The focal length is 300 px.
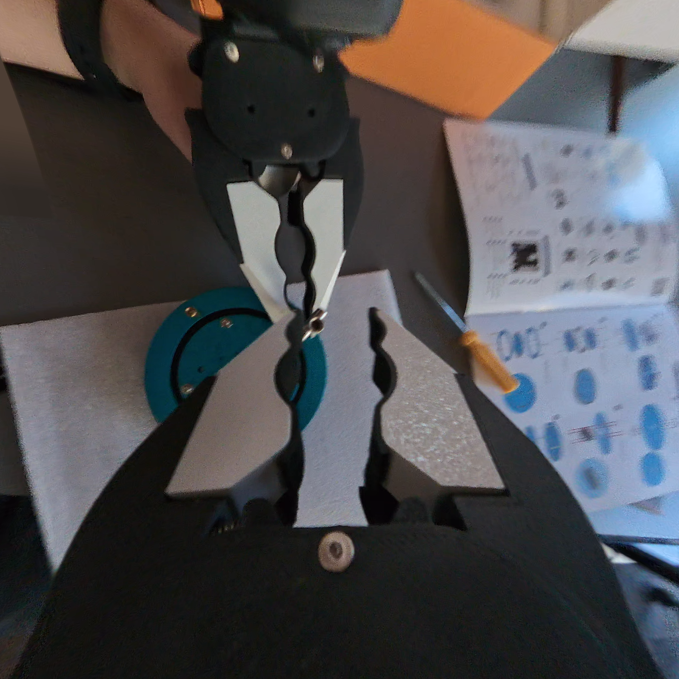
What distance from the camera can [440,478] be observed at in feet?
0.213

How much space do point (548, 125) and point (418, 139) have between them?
6.95 inches

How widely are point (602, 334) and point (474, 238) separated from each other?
0.621ft

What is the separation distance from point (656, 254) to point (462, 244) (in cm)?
24.4

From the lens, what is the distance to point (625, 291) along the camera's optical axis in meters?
0.343

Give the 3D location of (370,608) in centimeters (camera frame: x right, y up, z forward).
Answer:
(0.5, -3.9, 4.4)

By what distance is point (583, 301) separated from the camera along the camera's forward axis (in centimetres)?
33.1

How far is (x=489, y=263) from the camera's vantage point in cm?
29.2

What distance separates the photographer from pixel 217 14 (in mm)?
201

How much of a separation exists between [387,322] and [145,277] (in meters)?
0.198

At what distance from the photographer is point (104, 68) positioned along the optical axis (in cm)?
18.5

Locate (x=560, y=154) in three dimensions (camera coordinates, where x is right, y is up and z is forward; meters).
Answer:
(0.245, 0.205, 0.335)

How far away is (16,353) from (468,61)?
0.410 metres

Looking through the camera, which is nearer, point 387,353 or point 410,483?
point 410,483

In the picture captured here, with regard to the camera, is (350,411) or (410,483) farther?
(350,411)

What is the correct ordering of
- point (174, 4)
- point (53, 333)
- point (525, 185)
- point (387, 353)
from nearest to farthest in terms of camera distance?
1. point (387, 353)
2. point (53, 333)
3. point (174, 4)
4. point (525, 185)

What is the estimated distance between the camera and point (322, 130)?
15.8cm

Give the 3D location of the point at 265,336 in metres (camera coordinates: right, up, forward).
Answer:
(-0.027, 0.001, 0.113)

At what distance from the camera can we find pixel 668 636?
1250 mm

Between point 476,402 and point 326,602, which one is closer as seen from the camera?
point 326,602

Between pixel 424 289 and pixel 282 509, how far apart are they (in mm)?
226

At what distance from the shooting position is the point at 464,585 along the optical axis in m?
0.046

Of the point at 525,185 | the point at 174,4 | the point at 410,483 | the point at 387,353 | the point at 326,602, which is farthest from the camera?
the point at 525,185
